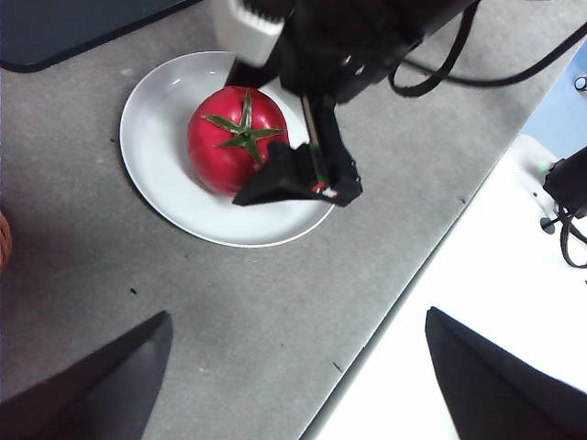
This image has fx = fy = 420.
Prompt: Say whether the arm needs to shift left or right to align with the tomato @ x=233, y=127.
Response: Left.

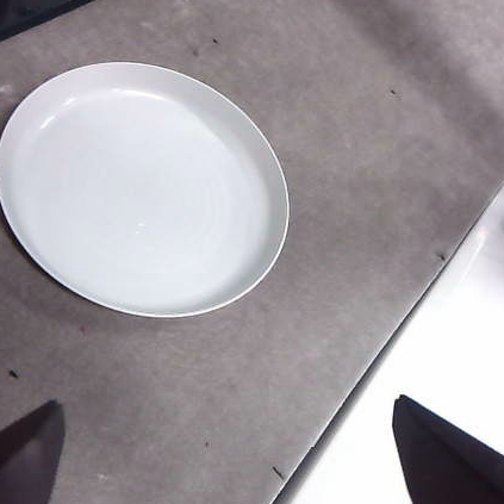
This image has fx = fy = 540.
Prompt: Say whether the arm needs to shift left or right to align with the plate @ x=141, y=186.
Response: Left.

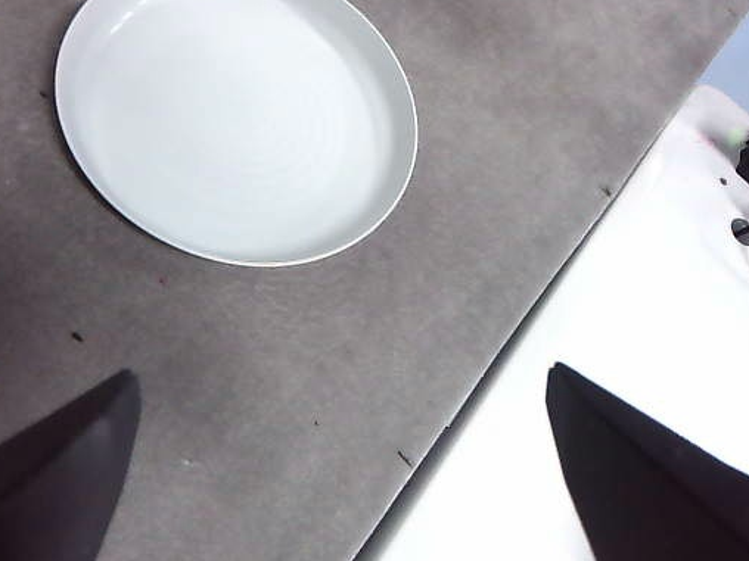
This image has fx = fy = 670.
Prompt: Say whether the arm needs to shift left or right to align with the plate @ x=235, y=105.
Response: Left.

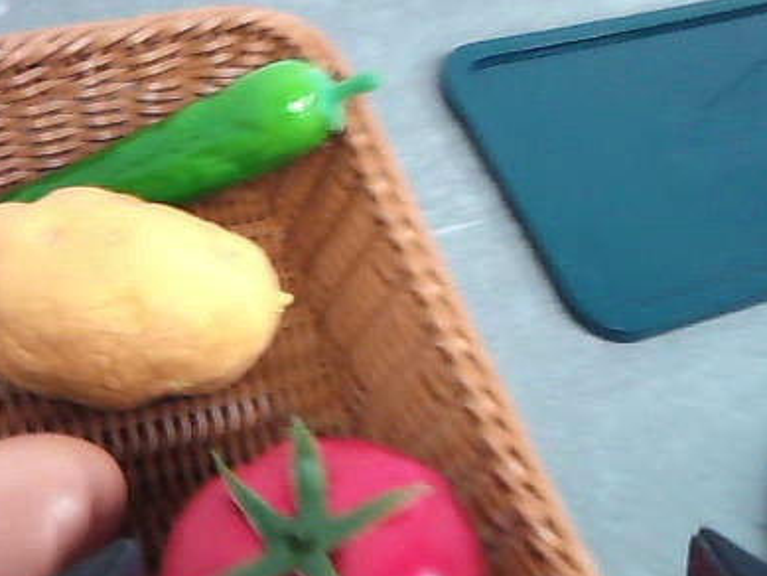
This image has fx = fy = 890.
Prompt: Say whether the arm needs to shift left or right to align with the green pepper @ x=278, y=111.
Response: Left.

